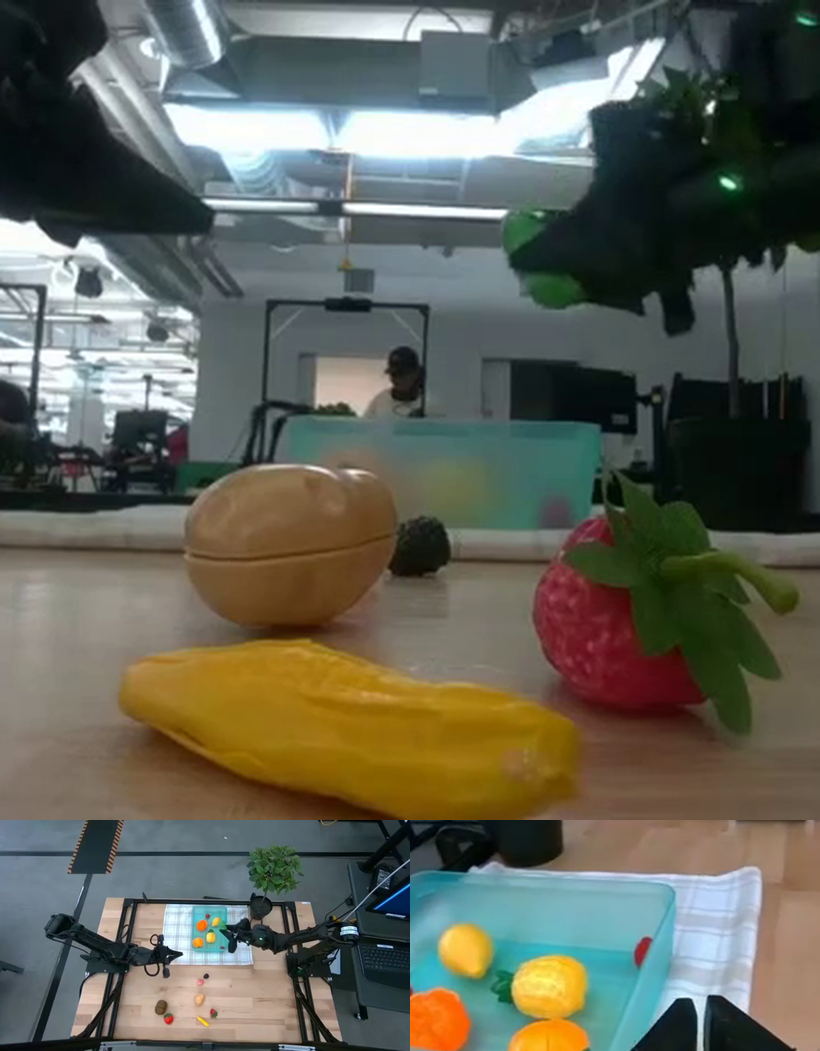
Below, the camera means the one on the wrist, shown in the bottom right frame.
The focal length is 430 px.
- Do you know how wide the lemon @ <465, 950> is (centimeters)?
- 4.3 cm
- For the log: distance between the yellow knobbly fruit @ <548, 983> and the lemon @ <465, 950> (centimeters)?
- 10.3 cm
